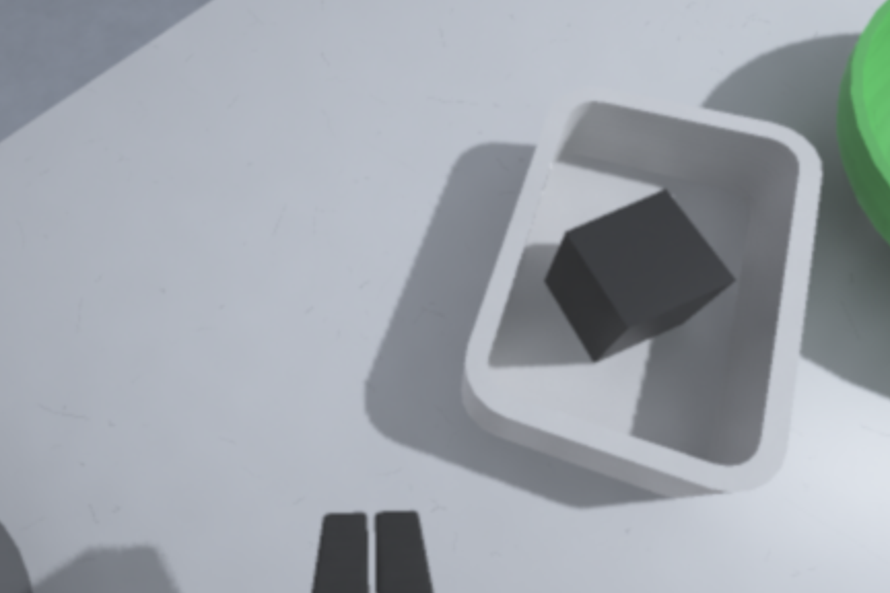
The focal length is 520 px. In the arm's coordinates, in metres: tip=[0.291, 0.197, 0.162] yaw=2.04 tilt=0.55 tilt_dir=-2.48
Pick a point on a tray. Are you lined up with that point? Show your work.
Tray: pixel (689, 367)
Where the gripper would land: (398, 542)
Gap right in the image: about 0.088 m
Gap up in the image: about 0.045 m
Image right, in the arm's axes = (cos(yaw), sin(yaw)) = (cos(2.04), sin(2.04)) = (-0.452, 0.892)
Image up, in the arm's axes = (-sin(yaw), cos(yaw)) = (-0.892, -0.452)
Move = gap right * image right + gap up * image up = 0.088 * (-0.452, 0.892) + 0.045 * (-0.892, -0.452) = (-0.080, 0.058) m
New position = tip + move = (0.291, 0.197) + (-0.080, 0.058) = (0.211, 0.255) m
Length of the move = sqrt((-0.080)^2 + 0.058^2) = 0.099 m
Lined up (within 0.02 m)? 0.099 >= 0.02, so no
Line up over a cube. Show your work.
Cube: pixel (633, 274)
Where the gripper would land: (398, 542)
Gap right in the image: about 0.065 m
Gap up in the image: about 0.062 m
Image right, in the arm's axes = (cos(yaw), sin(yaw)) = (cos(2.04), sin(2.04)) = (-0.452, 0.892)
Image up, in the arm's axes = (-sin(yaw), cos(yaw)) = (-0.892, -0.452)
Move = gap right * image right + gap up * image up = 0.065 * (-0.452, 0.892) + 0.062 * (-0.892, -0.452) = (-0.085, 0.030) m
New position = tip + move = (0.291, 0.197) + (-0.085, 0.030) = (0.206, 0.227) m
Length of the move = sqrt((-0.085)^2 + 0.030^2) = 0.090 m
Already lined up (within 0.02 m)? 0.090 >= 0.02, so no
